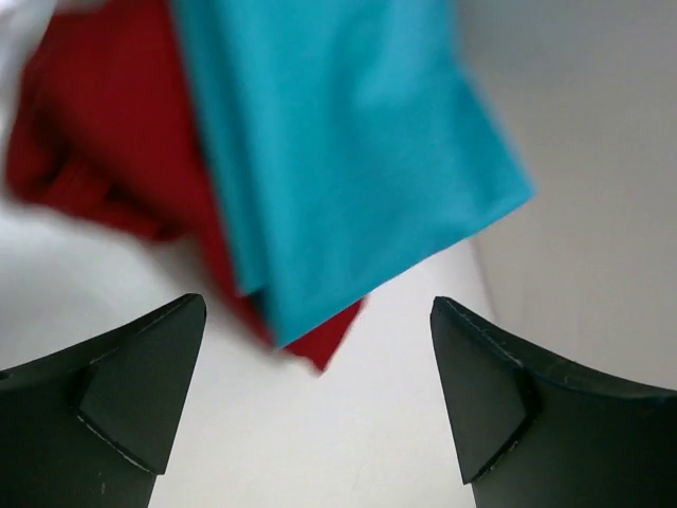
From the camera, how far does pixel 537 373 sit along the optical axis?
7.9 cm

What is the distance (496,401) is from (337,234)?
5.55 inches

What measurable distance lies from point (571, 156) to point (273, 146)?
35.1cm

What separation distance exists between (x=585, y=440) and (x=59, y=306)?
17.6 cm

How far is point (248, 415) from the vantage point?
0.249 metres

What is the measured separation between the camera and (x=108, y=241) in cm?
17.2

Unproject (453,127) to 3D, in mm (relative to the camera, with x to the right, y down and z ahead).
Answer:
(78, -83, 262)

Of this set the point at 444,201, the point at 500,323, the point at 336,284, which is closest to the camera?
the point at 336,284

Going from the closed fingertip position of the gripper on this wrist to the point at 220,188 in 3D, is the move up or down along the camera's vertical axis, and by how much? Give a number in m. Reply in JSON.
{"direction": "up", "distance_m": 0.047}

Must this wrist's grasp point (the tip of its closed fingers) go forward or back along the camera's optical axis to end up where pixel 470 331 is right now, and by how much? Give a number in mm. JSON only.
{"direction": "back", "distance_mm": 41}

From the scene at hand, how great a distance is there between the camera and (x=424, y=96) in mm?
242

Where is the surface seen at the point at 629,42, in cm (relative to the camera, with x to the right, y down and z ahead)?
(24.3, -17.4, 33.4)

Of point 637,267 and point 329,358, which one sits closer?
point 329,358

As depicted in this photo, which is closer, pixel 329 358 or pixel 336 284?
pixel 336 284

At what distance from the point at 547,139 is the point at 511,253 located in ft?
0.499

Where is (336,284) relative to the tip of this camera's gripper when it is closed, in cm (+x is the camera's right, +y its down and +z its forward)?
(0.9, -0.3, 7.5)

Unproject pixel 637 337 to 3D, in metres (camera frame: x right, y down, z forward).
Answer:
(0.383, 0.099, 0.512)

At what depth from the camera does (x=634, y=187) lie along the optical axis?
1.297 ft

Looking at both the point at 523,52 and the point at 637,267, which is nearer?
the point at 523,52

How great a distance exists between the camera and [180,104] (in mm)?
164

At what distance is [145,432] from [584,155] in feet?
1.452

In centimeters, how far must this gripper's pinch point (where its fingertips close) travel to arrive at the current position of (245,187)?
6.6

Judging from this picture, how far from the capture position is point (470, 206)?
0.278 metres

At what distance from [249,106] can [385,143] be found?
0.087m

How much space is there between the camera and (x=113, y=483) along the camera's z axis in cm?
9.1

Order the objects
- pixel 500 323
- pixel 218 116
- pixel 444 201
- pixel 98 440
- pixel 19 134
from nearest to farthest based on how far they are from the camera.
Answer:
pixel 98 440
pixel 19 134
pixel 218 116
pixel 444 201
pixel 500 323

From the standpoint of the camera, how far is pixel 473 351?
4.18 inches
